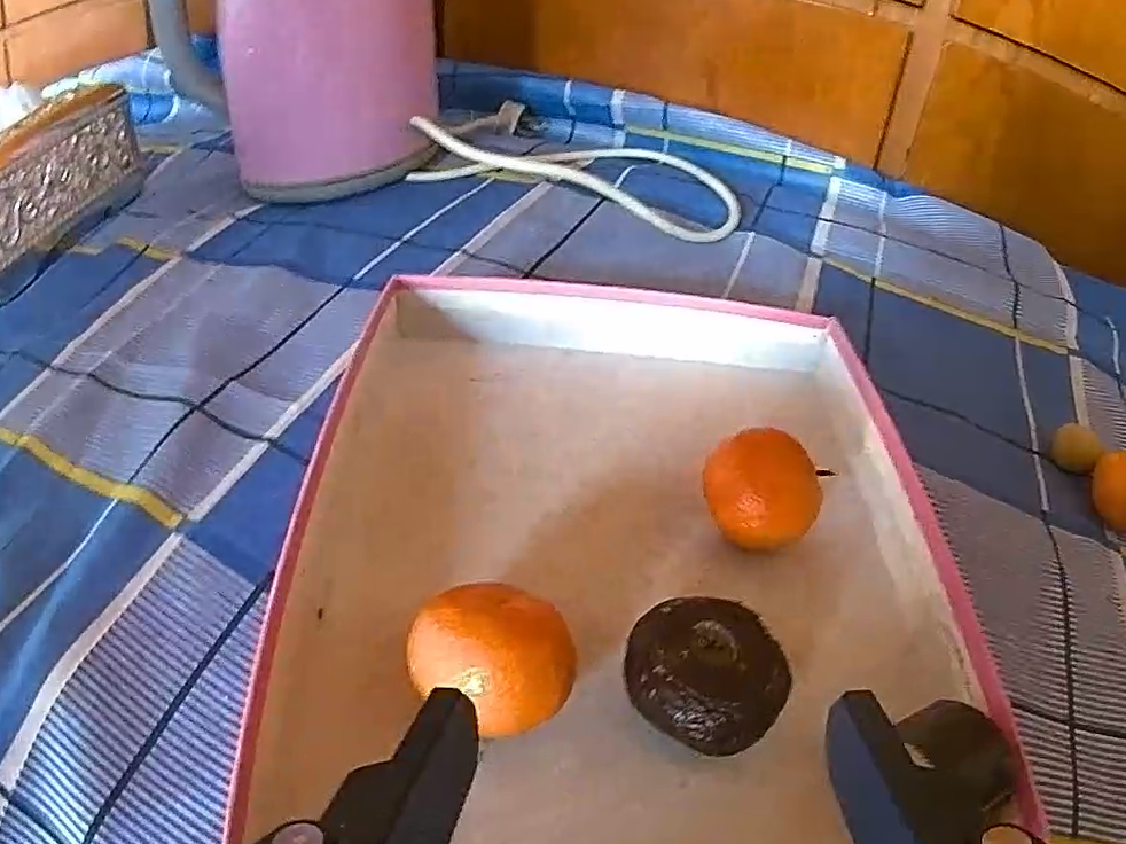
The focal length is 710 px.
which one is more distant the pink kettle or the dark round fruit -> The pink kettle.
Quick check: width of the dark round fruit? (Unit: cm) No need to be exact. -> Around 4 cm.
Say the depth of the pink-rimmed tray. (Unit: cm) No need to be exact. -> Around 24 cm.
